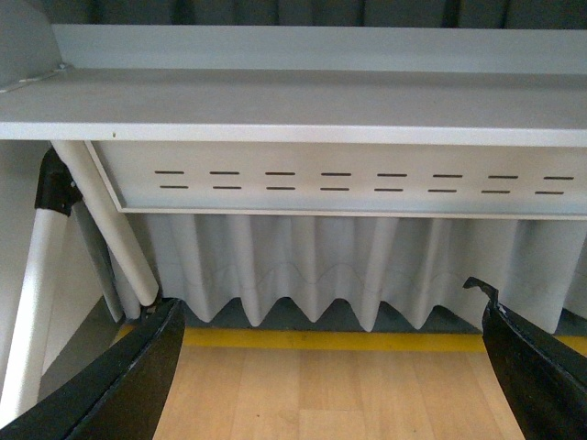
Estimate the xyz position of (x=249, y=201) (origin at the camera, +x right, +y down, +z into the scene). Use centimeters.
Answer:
(-6.9, -3.8, 57.7)

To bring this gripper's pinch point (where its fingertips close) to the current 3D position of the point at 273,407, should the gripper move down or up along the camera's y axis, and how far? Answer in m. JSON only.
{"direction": "down", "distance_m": 0.316}

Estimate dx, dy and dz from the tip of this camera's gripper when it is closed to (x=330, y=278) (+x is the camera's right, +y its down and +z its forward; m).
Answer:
(0.073, 0.094, 0.697)

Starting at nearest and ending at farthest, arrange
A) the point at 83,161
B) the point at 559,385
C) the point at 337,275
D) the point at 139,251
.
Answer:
1. the point at 559,385
2. the point at 83,161
3. the point at 139,251
4. the point at 337,275

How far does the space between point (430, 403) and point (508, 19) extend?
0.661m

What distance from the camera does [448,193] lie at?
0.569m

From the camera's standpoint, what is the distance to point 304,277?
0.752 meters

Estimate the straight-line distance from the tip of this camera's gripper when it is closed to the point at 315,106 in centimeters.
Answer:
36.4

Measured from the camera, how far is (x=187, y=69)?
553 mm

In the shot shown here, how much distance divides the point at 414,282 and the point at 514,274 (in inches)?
7.68

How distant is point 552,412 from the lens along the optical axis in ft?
0.241

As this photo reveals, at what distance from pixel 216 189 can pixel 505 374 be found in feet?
1.666

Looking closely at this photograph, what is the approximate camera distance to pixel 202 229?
2.360 feet

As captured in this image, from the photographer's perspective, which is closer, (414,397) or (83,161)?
(83,161)

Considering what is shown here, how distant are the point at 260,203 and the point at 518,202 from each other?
0.409 metres

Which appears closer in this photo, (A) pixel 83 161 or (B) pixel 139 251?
(A) pixel 83 161

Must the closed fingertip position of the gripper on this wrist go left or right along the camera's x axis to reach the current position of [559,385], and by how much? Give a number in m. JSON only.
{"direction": "right", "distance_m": 0.044}

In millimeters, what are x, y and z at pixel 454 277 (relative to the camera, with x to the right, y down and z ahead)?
(345, 111, 780)

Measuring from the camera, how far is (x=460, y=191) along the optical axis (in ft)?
1.845

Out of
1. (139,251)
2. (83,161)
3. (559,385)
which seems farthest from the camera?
(139,251)

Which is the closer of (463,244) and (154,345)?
(154,345)

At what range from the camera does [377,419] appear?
0.659 meters

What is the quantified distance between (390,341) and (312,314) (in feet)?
0.595

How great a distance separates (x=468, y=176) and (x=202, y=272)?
1.699 ft

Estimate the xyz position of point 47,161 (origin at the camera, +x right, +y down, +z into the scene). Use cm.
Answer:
(-34.7, -9.0, 51.2)

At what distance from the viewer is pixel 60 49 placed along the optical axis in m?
0.530

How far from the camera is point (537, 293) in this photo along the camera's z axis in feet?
2.369
